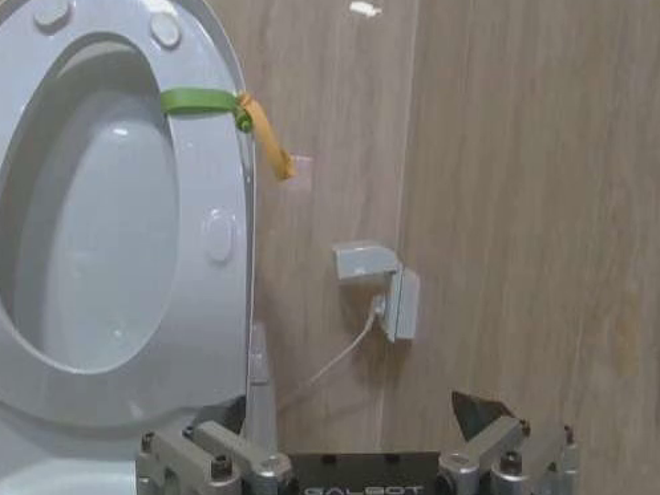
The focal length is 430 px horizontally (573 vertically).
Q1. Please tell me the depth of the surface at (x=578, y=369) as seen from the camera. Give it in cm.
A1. 35.6 centimetres

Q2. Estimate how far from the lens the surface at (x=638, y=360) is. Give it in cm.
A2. 30.0 centimetres

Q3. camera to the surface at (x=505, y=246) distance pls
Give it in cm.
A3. 48.8 centimetres

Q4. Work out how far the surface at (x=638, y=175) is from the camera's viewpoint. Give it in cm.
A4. 32.0 centimetres

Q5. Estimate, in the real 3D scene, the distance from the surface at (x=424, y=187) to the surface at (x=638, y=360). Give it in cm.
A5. 47.5 centimetres

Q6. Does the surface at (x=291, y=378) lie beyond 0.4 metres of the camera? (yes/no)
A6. yes

